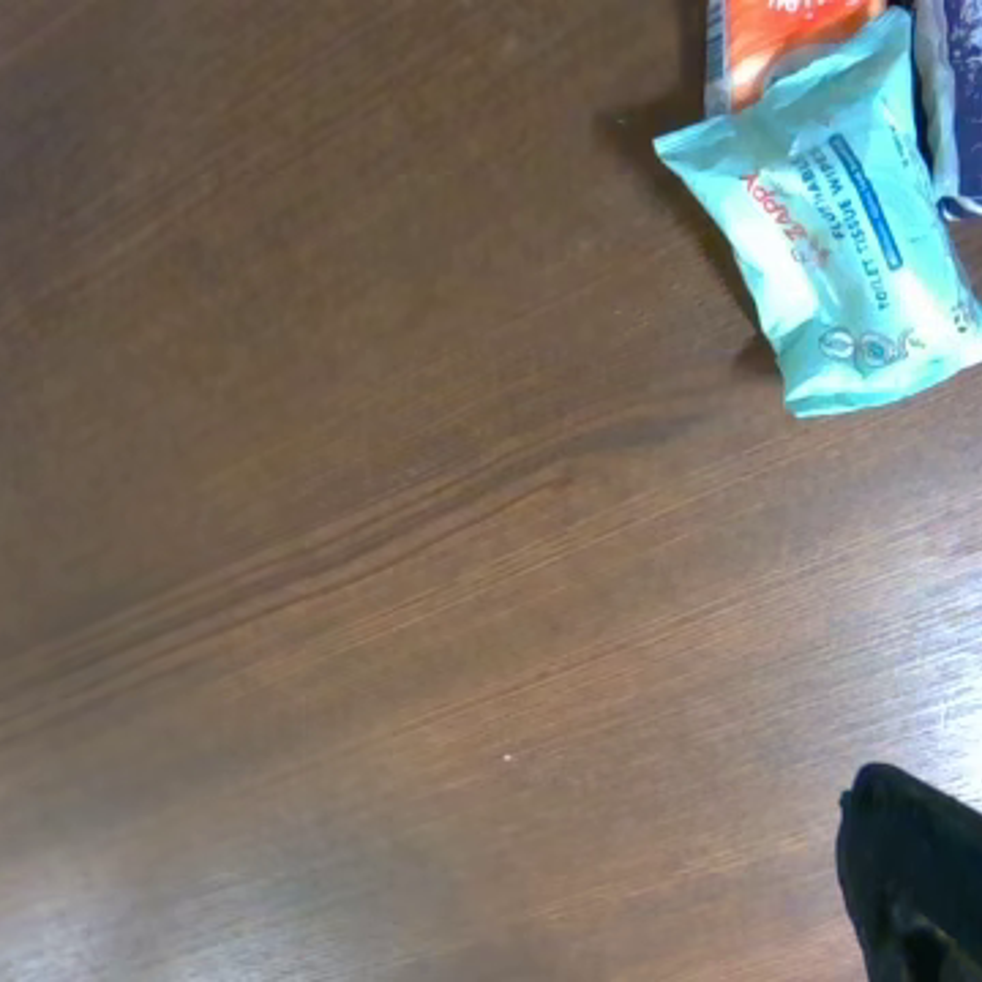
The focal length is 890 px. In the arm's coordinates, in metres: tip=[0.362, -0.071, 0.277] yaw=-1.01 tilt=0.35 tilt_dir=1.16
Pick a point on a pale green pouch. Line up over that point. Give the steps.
Pale green pouch: at (803, 167)
Where the gripper would land: (526, 479)
Error right in the picture ≈ 0.090 m
Error up in the picture ≈ 0.111 m
Picture right, in the arm's axes = (cos(yaw), sin(yaw)) = (cos(-1.01), sin(-1.01)) = (0.532, -0.847)
Picture up, in the arm's axes = (-sin(yaw), cos(yaw)) = (0.847, 0.532)
Move = error right × picture right + error up × picture up = 0.090 × (0.532, -0.847) + 0.111 × (0.847, 0.532) = (0.142, -0.017) m
Goal = tip + move = (0.362, -0.071) + (0.142, -0.017) = (0.504, -0.088) m
Distance to move = √(0.142² + (-0.017)²) = 0.143 m
Lined up before the move (within 0.02 m)? 0.143 ≥ 0.02, so no
